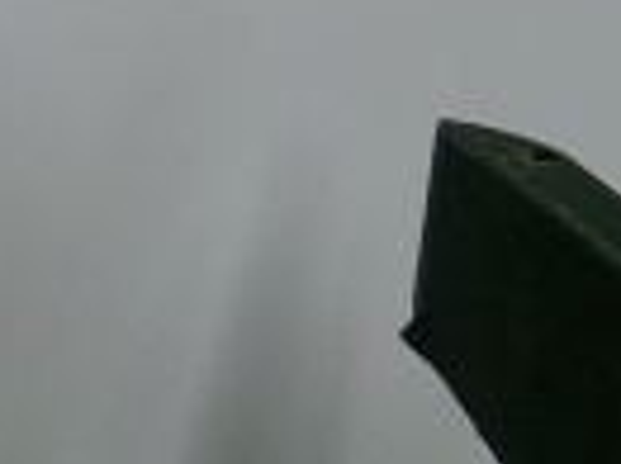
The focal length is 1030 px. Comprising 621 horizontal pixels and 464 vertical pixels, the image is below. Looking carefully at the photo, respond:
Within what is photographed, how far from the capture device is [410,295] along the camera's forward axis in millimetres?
164

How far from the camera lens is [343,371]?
0.157 metres

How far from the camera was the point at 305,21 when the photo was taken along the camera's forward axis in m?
0.184

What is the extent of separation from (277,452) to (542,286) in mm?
70

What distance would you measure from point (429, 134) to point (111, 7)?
58 millimetres

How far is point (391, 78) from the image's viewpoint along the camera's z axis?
0.182m

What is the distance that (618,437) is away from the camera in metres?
0.081

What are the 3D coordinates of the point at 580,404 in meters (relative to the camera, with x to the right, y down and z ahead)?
(0.019, 0.013, 0.085)

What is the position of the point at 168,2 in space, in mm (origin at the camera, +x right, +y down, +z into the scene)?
(-25, -41, 180)

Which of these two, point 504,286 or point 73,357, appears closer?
point 504,286

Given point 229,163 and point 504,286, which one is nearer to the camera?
point 504,286

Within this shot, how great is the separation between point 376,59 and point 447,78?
0.48 inches

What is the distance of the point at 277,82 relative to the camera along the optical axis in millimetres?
177

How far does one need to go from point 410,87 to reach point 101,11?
0.055 m

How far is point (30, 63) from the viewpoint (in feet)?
0.555

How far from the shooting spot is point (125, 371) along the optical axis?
150 millimetres

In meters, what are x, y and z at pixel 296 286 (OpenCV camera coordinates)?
(-0.003, 0.008, 0.161)

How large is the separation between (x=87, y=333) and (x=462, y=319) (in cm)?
6.9

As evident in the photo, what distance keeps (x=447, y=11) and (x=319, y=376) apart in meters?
0.073

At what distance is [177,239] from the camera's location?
0.161 metres
